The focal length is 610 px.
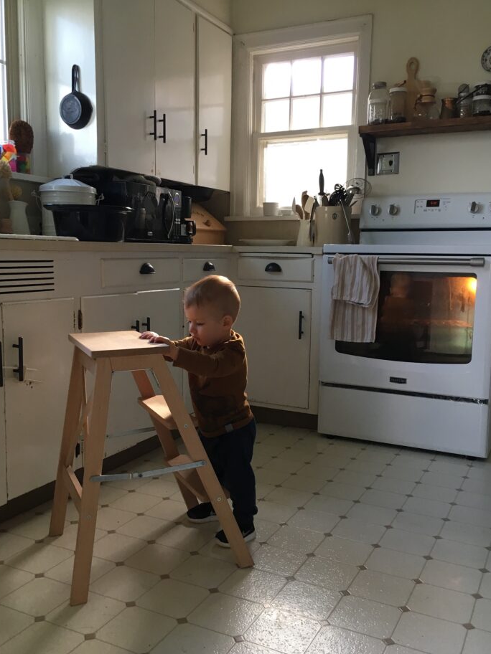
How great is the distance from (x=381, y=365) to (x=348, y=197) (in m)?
0.94

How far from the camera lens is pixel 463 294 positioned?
2.67 meters

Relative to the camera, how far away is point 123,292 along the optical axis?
93.6 inches

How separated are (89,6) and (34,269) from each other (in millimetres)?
1355

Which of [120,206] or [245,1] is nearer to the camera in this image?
[120,206]

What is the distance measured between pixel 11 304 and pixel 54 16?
62.2 inches

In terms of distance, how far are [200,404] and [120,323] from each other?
2.24ft

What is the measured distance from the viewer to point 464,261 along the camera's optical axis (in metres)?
2.60

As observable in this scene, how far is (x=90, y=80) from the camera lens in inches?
104

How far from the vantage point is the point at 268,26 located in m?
3.57

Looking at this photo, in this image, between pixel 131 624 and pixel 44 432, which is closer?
pixel 131 624

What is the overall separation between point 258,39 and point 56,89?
1.40 metres

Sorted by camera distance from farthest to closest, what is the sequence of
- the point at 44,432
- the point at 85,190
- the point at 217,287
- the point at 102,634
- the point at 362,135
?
the point at 362,135 → the point at 85,190 → the point at 44,432 → the point at 217,287 → the point at 102,634

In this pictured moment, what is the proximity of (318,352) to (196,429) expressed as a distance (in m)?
1.33

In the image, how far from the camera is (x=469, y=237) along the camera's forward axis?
3113mm

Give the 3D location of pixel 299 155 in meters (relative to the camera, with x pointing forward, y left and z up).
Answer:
(3.65, -0.33, 1.03)

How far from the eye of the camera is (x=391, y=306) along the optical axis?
2.81 metres

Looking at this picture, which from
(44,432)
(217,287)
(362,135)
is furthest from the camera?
(362,135)

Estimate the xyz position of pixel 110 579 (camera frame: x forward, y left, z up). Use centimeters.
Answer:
(164, 37, -69)

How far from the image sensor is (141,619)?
1.47 metres

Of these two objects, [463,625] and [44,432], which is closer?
[463,625]

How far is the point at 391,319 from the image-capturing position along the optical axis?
2.81m

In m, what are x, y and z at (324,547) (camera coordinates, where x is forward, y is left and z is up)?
(1.86, -0.24, -0.68)
